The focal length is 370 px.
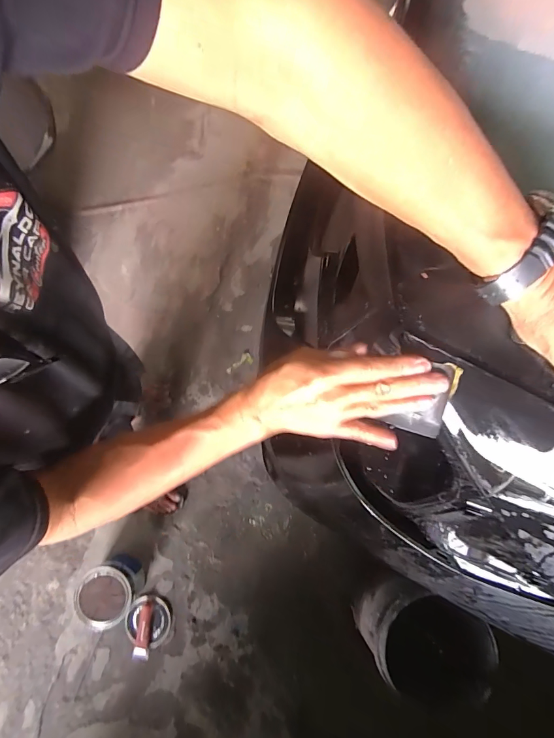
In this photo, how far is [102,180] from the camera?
1.730 metres

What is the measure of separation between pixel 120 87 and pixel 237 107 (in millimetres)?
2042

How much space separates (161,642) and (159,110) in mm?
2211

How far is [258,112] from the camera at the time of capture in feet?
0.743

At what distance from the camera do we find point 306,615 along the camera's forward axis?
3.690 ft

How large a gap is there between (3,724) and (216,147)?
2276 millimetres

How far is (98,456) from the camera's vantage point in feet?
1.104

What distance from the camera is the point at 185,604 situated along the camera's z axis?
1095mm

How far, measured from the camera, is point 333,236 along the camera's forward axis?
0.747 metres

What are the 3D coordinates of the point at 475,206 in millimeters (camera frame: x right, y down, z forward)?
(119, -97, 255)

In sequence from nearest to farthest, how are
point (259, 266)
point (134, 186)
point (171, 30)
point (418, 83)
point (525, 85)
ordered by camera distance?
1. point (171, 30)
2. point (418, 83)
3. point (525, 85)
4. point (259, 266)
5. point (134, 186)

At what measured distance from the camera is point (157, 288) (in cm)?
157.6

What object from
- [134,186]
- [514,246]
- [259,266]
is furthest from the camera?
[134,186]

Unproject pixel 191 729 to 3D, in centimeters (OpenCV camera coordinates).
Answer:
(-26.5, 111.3, 97.6)

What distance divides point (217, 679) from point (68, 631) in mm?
500

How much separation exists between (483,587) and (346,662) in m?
0.848

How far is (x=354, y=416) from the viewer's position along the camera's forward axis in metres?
0.361

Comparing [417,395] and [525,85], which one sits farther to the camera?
[525,85]

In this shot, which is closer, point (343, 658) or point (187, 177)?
point (343, 658)

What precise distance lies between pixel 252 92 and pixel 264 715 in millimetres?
1423

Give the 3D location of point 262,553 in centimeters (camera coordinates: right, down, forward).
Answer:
(-5.7, 64.1, 119.3)

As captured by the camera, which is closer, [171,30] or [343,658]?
[171,30]

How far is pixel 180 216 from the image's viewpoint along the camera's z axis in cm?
167.8
